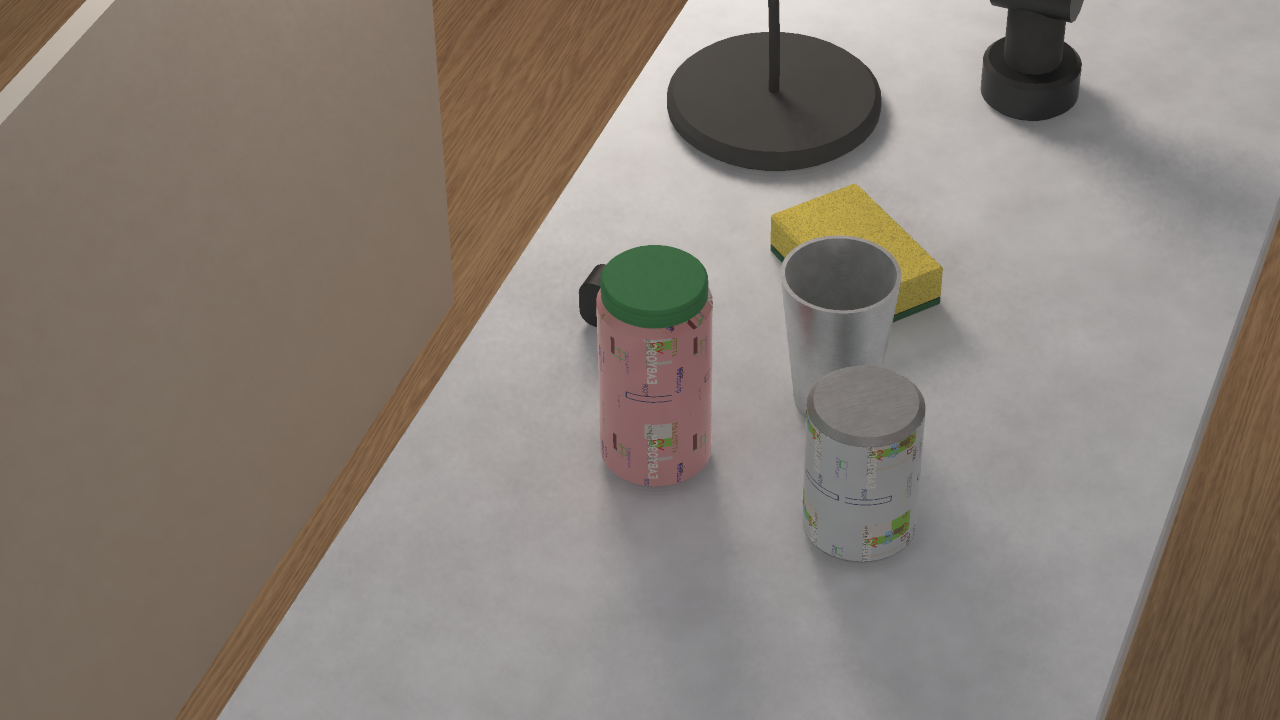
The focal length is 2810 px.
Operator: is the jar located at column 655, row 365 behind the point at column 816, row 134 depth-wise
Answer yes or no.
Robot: no
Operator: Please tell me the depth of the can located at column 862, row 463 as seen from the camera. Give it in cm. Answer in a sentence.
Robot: Along the camera's viewing axis, the can located at column 862, row 463 is 173cm out.
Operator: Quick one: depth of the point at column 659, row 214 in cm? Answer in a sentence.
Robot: Judging by eye, the point at column 659, row 214 is 206cm from the camera.
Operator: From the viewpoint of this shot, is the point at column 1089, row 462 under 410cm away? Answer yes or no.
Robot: yes
